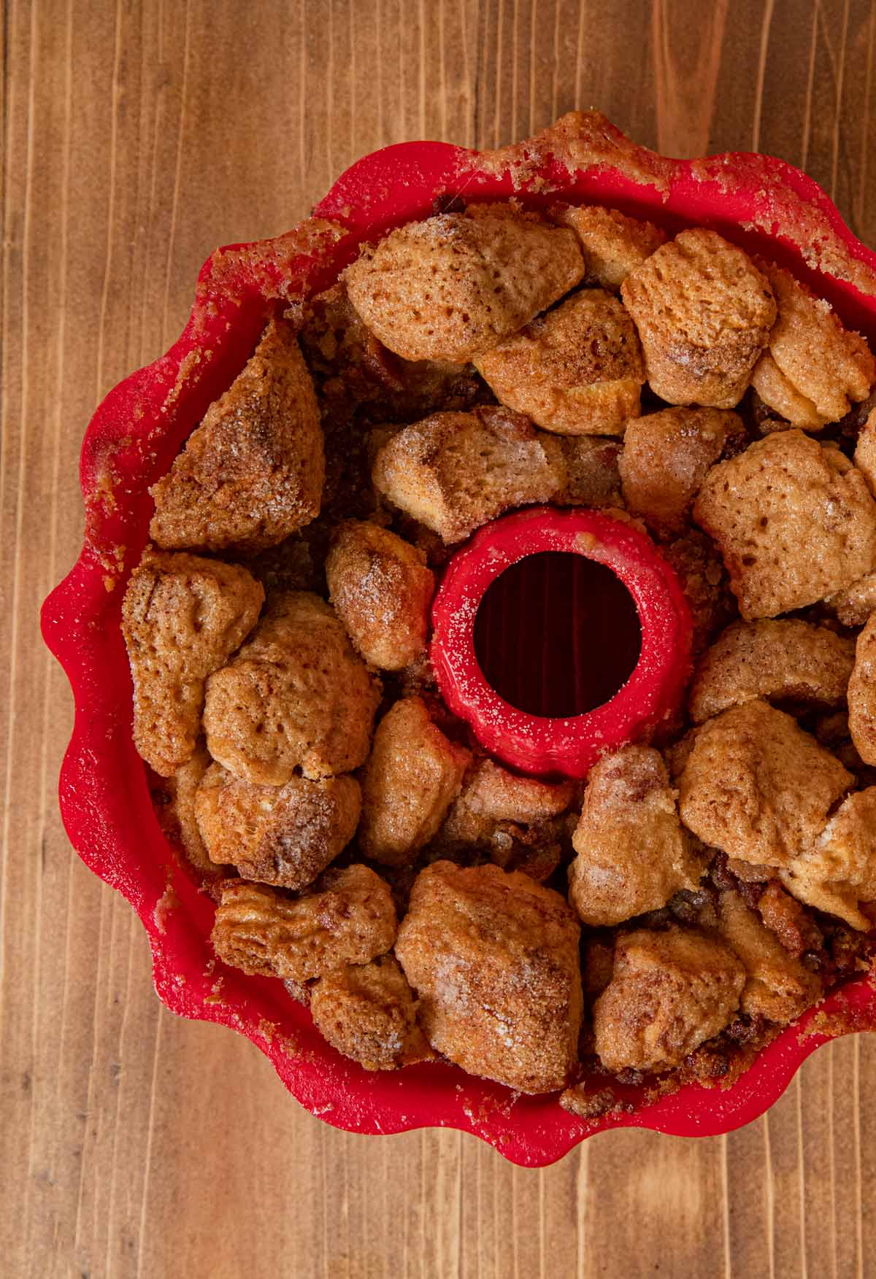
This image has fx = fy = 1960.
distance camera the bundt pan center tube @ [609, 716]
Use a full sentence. The distance between the lens and the bundt pan center tube @ [609, 716] is 468 mm.
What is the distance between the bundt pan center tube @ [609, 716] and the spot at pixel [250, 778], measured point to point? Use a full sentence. Taking depth into account, the bundt pan center tube @ [609, 716] and the spot at pixel [250, 778] are 87 mm apart.
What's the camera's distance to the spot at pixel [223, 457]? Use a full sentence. The distance between the lens and the spot at pixel [223, 457] is 460 mm.
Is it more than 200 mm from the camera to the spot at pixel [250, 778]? yes
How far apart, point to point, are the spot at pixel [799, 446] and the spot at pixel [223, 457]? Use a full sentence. The spot at pixel [223, 457] lies at a distance from the spot at pixel [799, 446] of about 137 mm.
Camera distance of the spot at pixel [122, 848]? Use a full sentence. The camera sees the spot at pixel [122, 848] at a depth of 471 mm.
